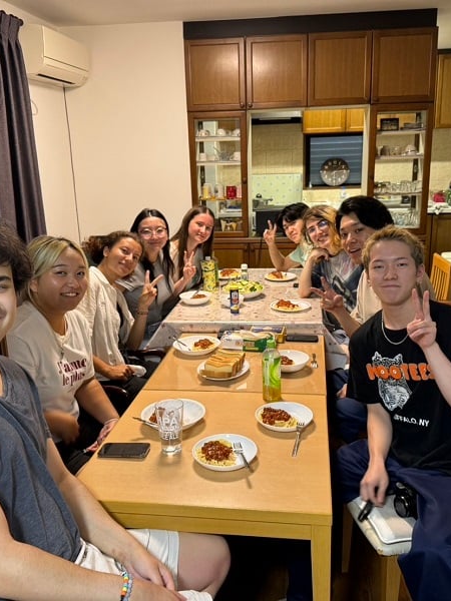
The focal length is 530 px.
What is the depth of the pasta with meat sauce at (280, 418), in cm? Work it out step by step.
Opposite edges: (260, 414), (296, 421)
Real size ≈ 11.0 cm
Size in pixels = √((296 - 260)² + (421 - 414)²) = 37 px
Distance from the camera = focal length · real size / size in pixels = 530 · 11.0 / 37 = 157.6 cm
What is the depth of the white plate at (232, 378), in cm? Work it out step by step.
Opposite edges: (196, 372), (250, 369)
Real size ≈ 20.4 cm
Size in pixels = √((250 - 196)² + (372 - 369)²) = 54 px
Distance from the camera = focal length · real size / size in pixels = 530 · 20.4 / 54 = 200.2 cm
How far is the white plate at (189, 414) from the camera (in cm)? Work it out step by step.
Opposite edges: (141, 412), (205, 415)
Real size ≈ 20.3 cm
Size in pixels = √((205 - 141)² + (415 - 412)²) = 64 px
Distance from the camera = focal length · real size / size in pixels = 530 · 20.3 / 64 = 168.1 cm
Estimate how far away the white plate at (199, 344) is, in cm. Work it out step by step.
Opposite edges: (172, 347), (219, 343)
Real size ≈ 20.0 cm
Size in pixels = √((219 - 172)² + (347 - 343)²) = 47 px
Distance from the camera = focal length · real size / size in pixels = 530 · 20.0 / 47 = 225.5 cm
